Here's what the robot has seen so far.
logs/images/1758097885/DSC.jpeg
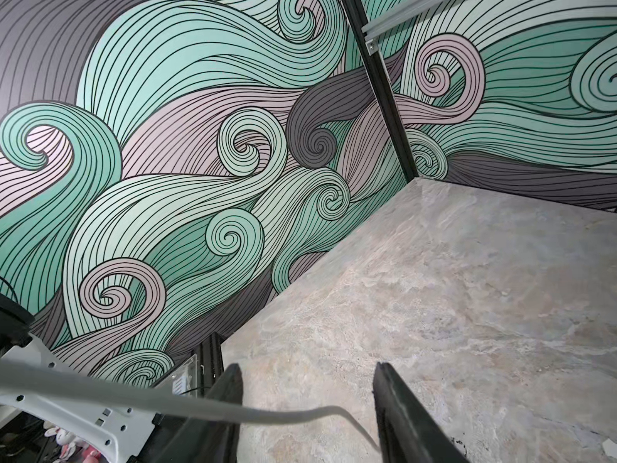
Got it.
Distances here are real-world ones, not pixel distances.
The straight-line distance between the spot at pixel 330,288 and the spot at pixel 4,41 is seven hundred thirty-four millimetres.
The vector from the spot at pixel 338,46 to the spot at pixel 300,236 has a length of four hundred sixty-eight millimetres.
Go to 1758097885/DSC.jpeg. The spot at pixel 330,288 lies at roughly six hundred twenty-five millimetres from the camera.
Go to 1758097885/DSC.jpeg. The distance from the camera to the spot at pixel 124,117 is five hundred twenty-two millimetres.
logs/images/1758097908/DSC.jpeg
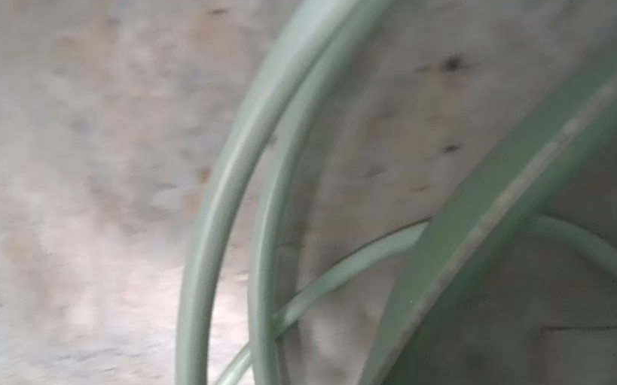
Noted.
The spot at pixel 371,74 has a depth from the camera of one hundred nine millimetres.
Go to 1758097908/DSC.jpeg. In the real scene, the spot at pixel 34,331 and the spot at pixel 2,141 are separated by fifty-two millimetres, point to point.
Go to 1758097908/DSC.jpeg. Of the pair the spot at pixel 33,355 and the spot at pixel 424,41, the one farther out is the spot at pixel 33,355.
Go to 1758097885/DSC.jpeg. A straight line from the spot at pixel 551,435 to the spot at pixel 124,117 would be seven hundred ninety-nine millimetres long.
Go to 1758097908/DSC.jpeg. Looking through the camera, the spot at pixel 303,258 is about one hundred seventeen millimetres away.
